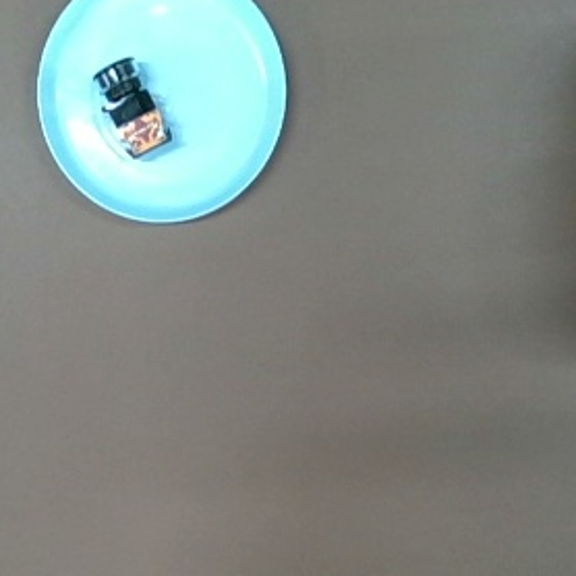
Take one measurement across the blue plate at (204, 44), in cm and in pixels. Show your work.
Physical size: about 18.5 cm
Edge pixels: (38, 92), (284, 92)
Apparent size = 284 - 38 = 246 px
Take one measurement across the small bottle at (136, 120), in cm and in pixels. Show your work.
Physical size: about 6.5 cm
Edge pixels: (110, 67), (152, 151)
Apparent size = sqrt((152 - 110)^2 + (151 - 67)^2) = 94 px
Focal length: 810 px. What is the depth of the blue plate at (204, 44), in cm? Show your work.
Depth = focal length * physical size / apparent size = 810 * 18.5 / 246 = 60.9 cm
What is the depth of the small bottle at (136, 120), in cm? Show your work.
Depth = focal length * physical size / apparent size = 810 * 6.5 / 94 = 56.0 cm
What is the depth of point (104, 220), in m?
0.635
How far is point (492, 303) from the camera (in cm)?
63.9
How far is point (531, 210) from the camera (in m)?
0.622
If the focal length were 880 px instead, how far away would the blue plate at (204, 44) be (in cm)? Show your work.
Depth = focal length * physical size / apparent size = 880 * 18.5 / 246 = 66.2 cm
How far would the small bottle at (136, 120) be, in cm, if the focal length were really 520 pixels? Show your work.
Depth = focal length * physical size / apparent size = 520 * 6.5 / 94 = 36.0 cm
